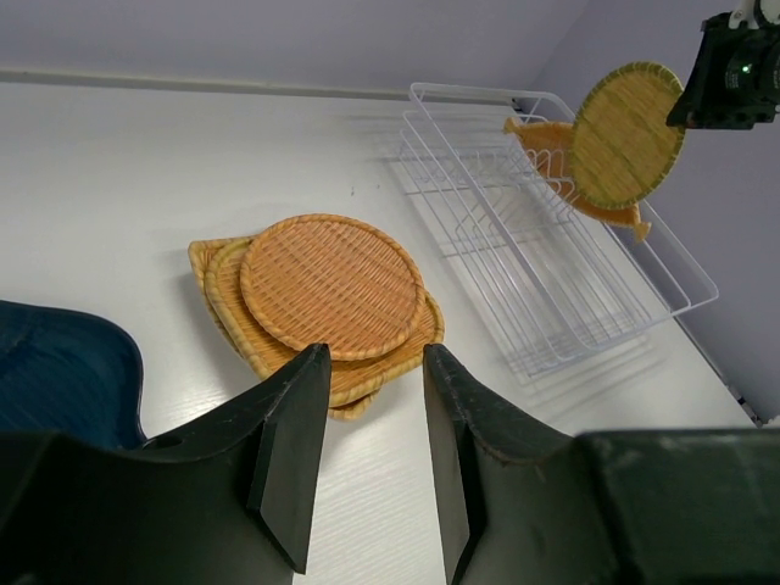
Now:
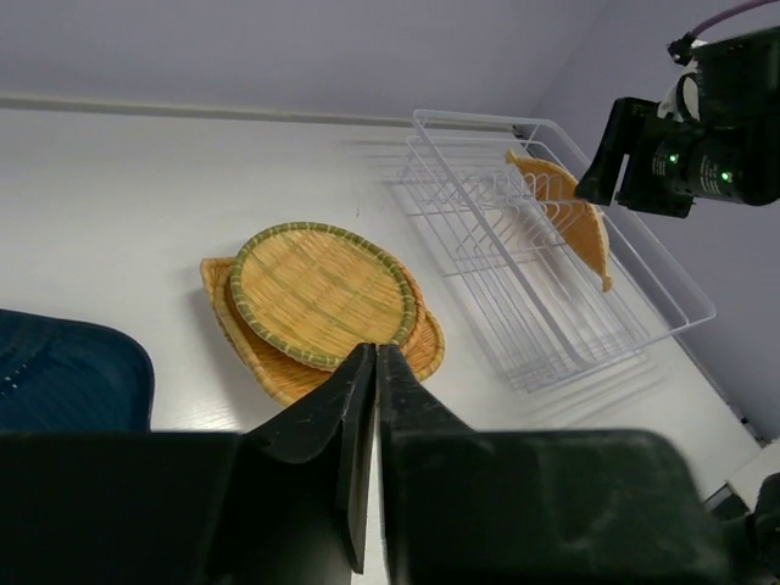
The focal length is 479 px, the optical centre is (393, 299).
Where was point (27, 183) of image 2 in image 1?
[3, 161]
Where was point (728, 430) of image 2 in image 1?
[725, 411]
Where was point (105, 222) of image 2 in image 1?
[88, 203]
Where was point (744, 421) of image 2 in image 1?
[741, 401]
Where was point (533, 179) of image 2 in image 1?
[534, 155]
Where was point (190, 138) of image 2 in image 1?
[177, 113]
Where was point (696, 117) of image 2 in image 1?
moved
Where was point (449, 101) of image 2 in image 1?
[447, 74]
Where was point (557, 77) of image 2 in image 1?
[559, 48]
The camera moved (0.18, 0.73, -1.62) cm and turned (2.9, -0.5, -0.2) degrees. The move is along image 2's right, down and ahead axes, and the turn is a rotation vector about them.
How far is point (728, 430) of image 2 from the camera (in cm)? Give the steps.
Same point in image 1: (725, 411)
Lens distortion: small
Corrected for the turn = (725, 411) rotated by (-2.9, 0.5, 0.2) degrees = (735, 439)
Disparity in y = 439 - 430 = 9 px, too small to triangulate
Depth by eye ≈ 68.2 cm
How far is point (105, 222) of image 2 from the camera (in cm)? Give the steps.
Same point in image 1: (88, 203)
Lens distortion: small
Corrected for the turn = (88, 203) rotated by (-2.9, 0.5, 0.2) degrees = (97, 227)
Disparity in x = 97 - 105 = -8 px, too small to triangulate
Depth by eye ≈ 48.6 cm
